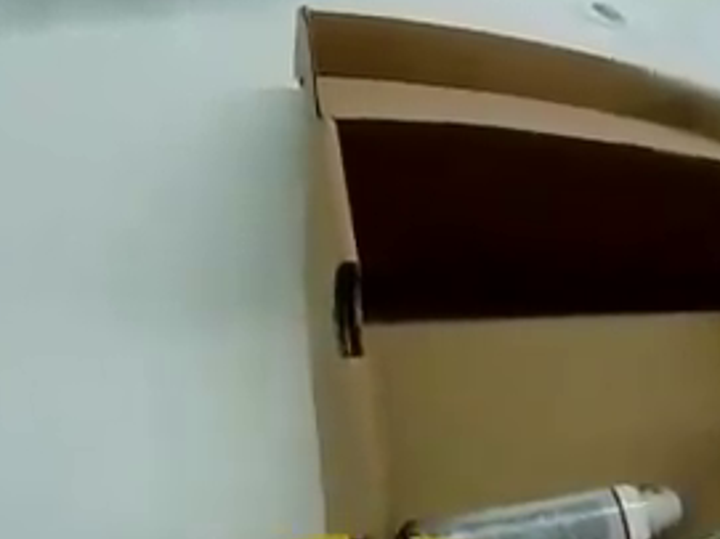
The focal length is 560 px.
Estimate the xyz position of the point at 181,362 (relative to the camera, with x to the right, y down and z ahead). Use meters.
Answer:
(-0.074, 0.038, 0.222)

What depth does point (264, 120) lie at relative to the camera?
321mm

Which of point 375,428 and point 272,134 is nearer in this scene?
point 375,428

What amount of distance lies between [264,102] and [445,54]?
0.382ft

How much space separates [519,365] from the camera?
0.793ft

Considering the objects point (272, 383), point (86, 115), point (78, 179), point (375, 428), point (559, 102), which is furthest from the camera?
point (559, 102)

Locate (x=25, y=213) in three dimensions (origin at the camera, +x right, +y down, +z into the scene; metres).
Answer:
(-0.175, -0.030, 0.255)

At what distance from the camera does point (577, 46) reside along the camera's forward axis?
0.456m

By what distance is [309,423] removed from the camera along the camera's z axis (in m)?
0.215

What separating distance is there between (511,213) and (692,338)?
13.7cm

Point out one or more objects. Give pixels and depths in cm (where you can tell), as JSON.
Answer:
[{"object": "brown cardboard shoe box", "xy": [386, 412]}, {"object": "silvery tube", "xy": [556, 527], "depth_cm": 17.0}]

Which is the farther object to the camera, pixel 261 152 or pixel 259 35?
pixel 259 35

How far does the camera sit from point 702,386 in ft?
0.813

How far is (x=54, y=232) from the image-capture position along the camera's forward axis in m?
0.251

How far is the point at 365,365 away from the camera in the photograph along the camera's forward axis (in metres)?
0.129

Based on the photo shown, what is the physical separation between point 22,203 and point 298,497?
0.208 meters

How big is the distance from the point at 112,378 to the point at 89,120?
17.4cm

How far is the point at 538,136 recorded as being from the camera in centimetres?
20.1
